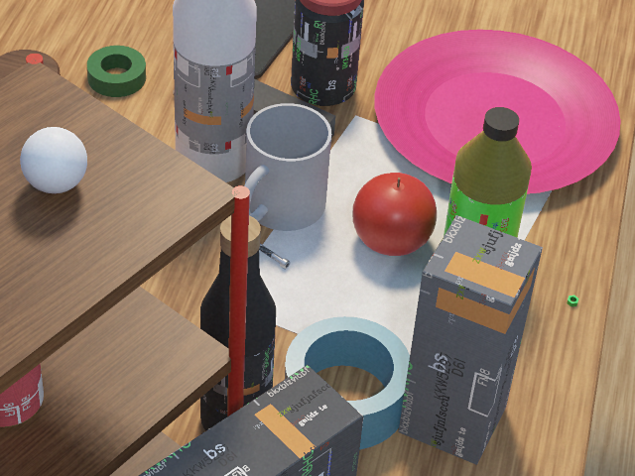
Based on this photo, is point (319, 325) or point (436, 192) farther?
point (436, 192)

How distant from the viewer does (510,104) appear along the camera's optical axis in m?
1.631

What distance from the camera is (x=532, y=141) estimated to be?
5.229ft

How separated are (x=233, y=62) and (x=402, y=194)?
195mm

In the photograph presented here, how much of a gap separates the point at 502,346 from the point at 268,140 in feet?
1.299

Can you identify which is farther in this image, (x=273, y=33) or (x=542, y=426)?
(x=273, y=33)

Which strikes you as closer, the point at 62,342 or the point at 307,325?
the point at 62,342

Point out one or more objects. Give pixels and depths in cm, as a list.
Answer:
- mug (288, 180): 144.6 cm

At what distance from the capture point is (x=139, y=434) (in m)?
1.099

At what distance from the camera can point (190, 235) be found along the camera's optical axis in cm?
100.8

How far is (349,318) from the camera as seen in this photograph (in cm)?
135.9

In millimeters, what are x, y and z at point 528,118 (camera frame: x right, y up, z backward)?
(217, 123, -1617)

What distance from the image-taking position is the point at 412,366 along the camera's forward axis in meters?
1.270

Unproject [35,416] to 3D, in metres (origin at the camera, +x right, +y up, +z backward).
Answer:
(-0.198, -0.125, -1.105)

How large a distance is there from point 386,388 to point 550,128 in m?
0.423

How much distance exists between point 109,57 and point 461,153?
0.435 metres

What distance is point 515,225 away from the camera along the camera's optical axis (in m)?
1.418

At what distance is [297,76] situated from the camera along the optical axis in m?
1.605
